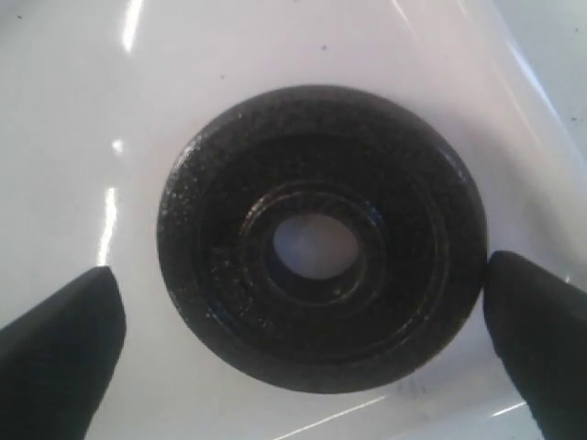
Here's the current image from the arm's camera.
**How far away does the spot at [104, 151] sit from the point where this was shot?**
around 14.6 centimetres

**How far away does the spot at [437, 340] sit from the point where this was shot?**
around 12.1 centimetres

**How far away does the spot at [241, 201] sit from the point where this was shot?**
around 12.0 centimetres

**How far away does the spot at [170, 77] sit from the point where this was shot?**
around 13.7 centimetres

